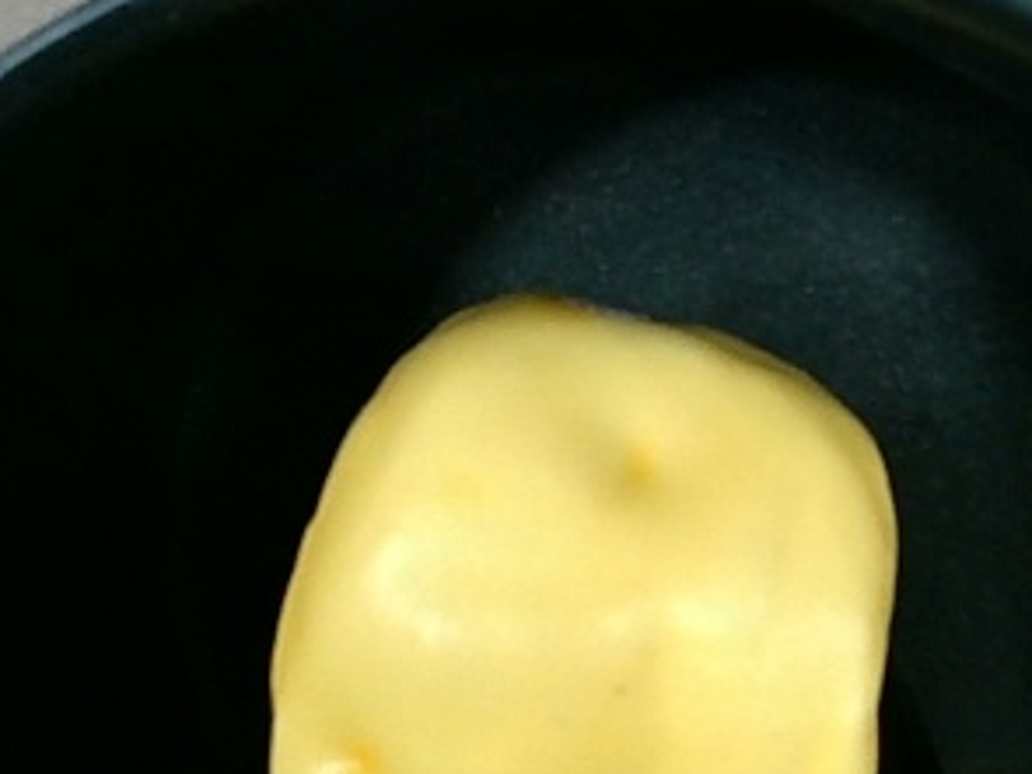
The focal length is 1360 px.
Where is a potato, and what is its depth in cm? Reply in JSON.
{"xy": [596, 635], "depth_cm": 11.5}
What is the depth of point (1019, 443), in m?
0.182
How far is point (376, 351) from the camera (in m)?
0.191
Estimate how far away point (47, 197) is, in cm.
13.3
